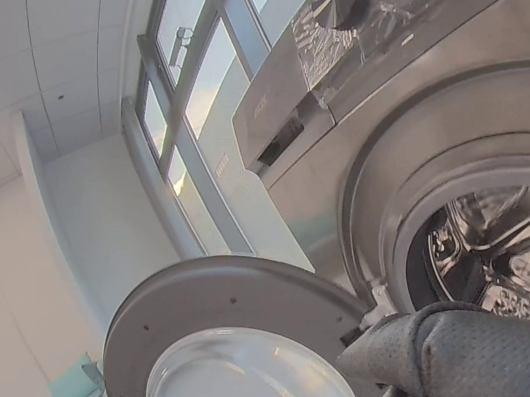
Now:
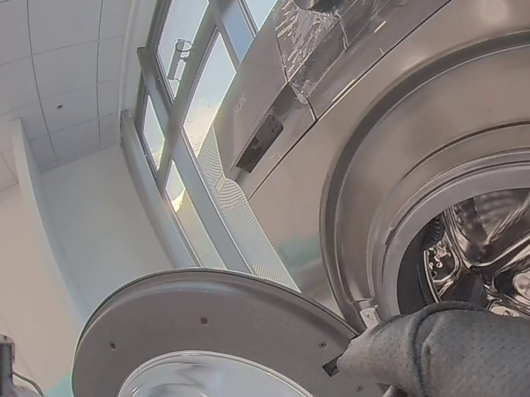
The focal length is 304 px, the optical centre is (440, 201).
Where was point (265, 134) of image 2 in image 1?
[286, 132]
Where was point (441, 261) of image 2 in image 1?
[443, 244]
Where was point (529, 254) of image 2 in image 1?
[524, 238]
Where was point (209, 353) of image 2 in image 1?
[239, 329]
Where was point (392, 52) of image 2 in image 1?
[404, 71]
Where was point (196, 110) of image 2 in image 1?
[197, 95]
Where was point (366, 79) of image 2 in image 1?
[381, 91]
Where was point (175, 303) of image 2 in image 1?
[206, 286]
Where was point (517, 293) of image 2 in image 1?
[513, 274]
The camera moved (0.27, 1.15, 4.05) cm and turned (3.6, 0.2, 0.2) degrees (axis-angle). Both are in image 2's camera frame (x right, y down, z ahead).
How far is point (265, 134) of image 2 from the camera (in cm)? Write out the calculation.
In image 1: (286, 132)
Lens distortion: too large to triangulate
Depth by eye ~ 27.7 cm
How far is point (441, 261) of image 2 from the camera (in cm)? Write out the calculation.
In image 1: (443, 244)
Lens distortion: small
Without the rotation = (443, 244) rotated by (-3.6, -0.2, -0.2) degrees = (442, 264)
Disparity in y = 264 - 261 = 3 px, too small to triangulate
Depth by eye ~ 59.0 cm
